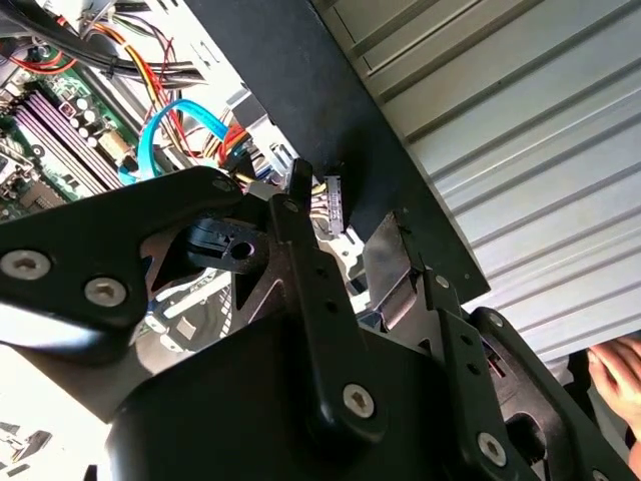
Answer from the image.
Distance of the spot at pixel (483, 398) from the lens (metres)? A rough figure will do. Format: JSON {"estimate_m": 0.08}
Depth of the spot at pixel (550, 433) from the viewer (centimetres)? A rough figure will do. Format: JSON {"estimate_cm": 9}
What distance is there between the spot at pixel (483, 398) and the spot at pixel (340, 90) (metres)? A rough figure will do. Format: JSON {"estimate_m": 0.11}
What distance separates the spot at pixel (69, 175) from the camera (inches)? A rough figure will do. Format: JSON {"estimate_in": 14}
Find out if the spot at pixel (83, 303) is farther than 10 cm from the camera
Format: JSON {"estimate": false}
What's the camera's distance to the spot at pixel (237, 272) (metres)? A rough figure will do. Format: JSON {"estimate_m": 0.11}
